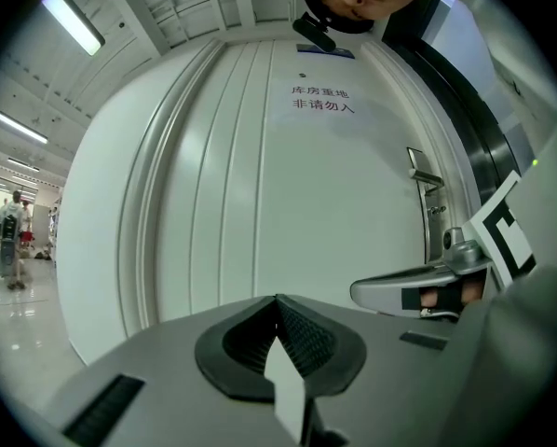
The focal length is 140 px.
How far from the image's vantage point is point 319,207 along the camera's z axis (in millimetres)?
293

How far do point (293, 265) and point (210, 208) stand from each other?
0.226 m

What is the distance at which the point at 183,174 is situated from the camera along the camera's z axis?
0.329 metres

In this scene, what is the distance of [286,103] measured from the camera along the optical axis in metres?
0.346

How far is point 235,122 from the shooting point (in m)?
0.345

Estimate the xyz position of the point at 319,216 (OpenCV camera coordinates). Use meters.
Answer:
(0.087, -0.014, 0.289)

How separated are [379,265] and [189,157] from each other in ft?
1.811

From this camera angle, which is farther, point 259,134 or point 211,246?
point 259,134

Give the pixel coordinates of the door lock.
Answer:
(431, 217)

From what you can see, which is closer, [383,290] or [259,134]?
[383,290]

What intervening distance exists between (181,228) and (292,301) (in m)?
0.333

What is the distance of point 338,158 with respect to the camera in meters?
0.309

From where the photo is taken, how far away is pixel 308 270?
0.896ft

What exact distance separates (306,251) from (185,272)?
284mm

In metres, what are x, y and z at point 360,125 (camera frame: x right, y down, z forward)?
(0.230, -0.276, 0.322)

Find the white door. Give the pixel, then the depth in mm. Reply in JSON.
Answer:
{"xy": [253, 176], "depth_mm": 313}

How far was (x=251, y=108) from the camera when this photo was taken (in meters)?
0.350

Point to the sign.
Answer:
(321, 97)

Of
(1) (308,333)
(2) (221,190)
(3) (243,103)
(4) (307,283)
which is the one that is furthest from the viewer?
(3) (243,103)

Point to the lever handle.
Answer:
(423, 175)

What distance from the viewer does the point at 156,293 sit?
0.925 ft
